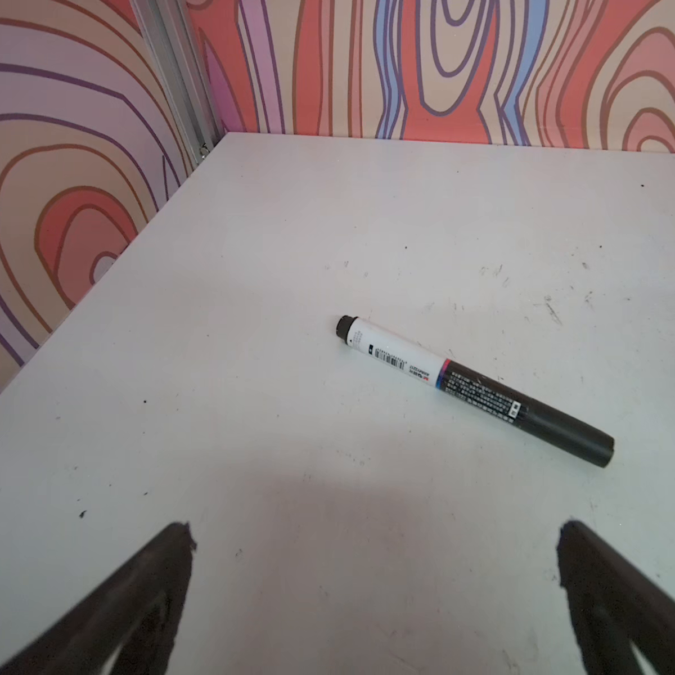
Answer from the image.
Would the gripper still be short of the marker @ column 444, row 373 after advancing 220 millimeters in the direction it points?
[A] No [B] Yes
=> [A] No
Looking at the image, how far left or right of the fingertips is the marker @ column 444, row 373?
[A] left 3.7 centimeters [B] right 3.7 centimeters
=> [B] right 3.7 centimeters
